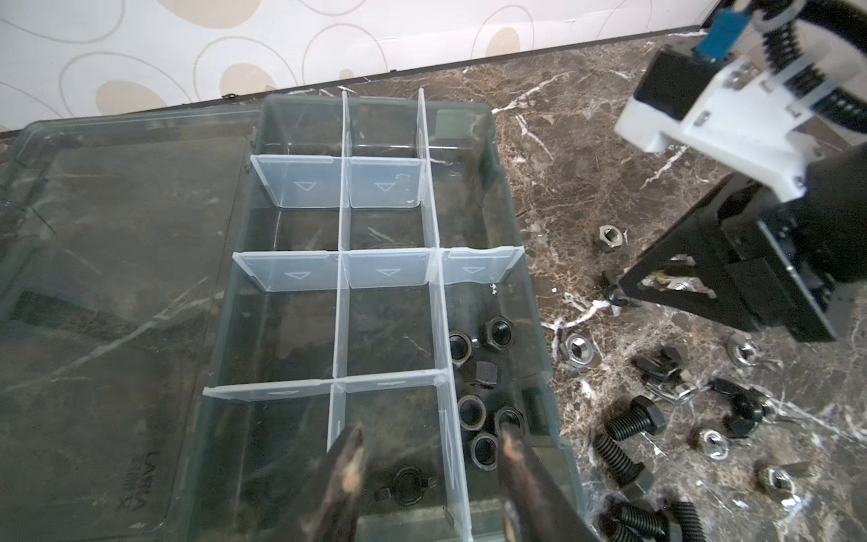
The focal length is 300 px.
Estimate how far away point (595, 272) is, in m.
0.276
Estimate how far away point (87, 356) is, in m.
0.203
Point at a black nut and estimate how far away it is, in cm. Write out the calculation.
Location: (495, 334)
Edges: (479, 337), (513, 331)
Apparent size = √((513 − 479)² + (337 − 331)²) = 35 px
True size ≈ 2.7 cm
Distance from the camera = focal length × true size ÷ apparent size = 300 × 2.7 ÷ 35 = 23.1 cm
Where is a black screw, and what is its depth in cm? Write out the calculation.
Location: (645, 418)
Edges: (618, 441), (657, 406)
Apparent size = √((657 − 618)² + (441 − 406)²) = 52 px
True size ≈ 3.5 cm
Distance from the camera = focal length × true size ÷ apparent size = 300 × 3.5 ÷ 52 = 20.2 cm
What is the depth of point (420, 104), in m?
0.259
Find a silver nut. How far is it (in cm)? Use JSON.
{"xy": [609, 240], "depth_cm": 29.1}
